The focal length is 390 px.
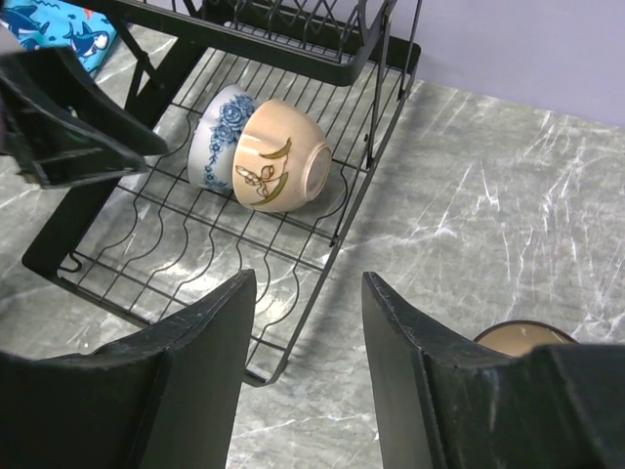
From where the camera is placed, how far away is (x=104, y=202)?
46.3 centimetres

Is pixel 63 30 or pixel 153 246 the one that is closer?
pixel 153 246

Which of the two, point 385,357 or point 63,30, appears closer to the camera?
point 385,357

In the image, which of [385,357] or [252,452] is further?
[252,452]

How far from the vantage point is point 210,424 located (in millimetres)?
94

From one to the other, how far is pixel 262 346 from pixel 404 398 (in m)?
0.36

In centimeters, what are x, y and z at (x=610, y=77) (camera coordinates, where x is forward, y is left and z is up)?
(41.4, -31.7, 16.9)

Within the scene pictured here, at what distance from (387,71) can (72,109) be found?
0.36 m

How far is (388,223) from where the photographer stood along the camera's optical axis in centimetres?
44.4

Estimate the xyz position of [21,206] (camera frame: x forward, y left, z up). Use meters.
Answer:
(0.488, 0.383, 0.034)

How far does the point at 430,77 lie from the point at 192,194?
340mm

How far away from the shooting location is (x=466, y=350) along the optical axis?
7.5 cm

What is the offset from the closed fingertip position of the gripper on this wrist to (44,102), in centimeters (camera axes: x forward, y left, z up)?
(14.0, 20.5, 11.8)

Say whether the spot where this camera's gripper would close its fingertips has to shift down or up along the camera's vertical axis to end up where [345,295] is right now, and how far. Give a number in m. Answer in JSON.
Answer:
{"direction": "down", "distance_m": 0.050}

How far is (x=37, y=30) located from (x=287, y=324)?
1.874 ft

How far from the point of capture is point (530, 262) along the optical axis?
0.42 metres

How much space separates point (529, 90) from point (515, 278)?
0.23m

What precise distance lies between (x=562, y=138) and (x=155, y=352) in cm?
52.7

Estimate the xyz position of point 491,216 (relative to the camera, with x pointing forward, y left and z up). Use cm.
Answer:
(43.8, -19.7, 1.9)

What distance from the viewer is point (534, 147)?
462mm

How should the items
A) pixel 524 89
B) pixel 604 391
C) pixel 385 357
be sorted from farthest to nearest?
pixel 524 89
pixel 385 357
pixel 604 391

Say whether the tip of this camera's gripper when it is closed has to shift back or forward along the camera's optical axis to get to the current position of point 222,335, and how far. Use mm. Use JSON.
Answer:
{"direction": "back", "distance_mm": 45}

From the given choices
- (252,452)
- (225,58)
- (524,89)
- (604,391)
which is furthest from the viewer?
(225,58)

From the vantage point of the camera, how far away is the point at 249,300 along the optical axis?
141mm

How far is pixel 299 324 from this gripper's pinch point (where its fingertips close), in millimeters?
242

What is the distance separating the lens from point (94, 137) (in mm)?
303

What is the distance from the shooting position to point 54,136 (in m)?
0.30
